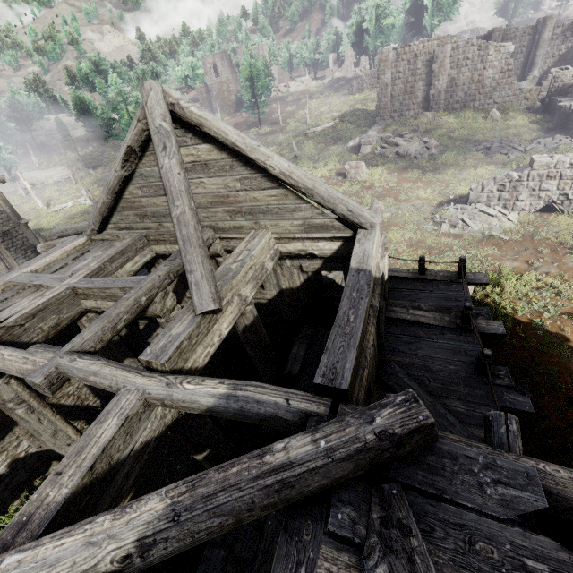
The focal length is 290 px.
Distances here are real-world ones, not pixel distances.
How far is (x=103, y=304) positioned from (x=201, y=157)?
13.0 ft

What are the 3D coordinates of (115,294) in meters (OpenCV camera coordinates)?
(-3.56, 0.16, 5.98)

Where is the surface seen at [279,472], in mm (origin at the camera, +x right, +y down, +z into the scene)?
(-51, 1420, 2189)

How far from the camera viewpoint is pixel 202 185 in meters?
6.84

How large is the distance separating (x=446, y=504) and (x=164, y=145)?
20.7 feet

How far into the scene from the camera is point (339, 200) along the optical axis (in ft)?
19.3

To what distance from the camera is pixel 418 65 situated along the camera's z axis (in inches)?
1075

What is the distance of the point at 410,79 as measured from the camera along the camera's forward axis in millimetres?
28078

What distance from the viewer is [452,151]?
20016 mm

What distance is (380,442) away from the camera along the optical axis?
2.25m

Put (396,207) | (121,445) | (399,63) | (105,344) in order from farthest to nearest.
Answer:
1. (399,63)
2. (396,207)
3. (105,344)
4. (121,445)

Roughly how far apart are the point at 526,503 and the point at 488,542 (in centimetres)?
48

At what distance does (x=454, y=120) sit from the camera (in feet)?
83.9

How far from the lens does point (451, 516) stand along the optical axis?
2.22 meters

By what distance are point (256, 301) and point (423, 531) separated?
24.1 ft

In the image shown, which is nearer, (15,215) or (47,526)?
(47,526)

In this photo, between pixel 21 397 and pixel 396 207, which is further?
pixel 396 207

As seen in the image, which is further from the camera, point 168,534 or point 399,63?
point 399,63

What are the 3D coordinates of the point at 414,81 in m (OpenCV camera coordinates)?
(12.57, -20.10, 28.03)

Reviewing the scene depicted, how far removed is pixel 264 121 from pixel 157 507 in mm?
59630

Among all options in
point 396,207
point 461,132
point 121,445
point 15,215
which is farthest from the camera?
point 461,132

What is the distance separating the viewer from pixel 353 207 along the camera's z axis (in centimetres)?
588

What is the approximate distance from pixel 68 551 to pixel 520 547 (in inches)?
128
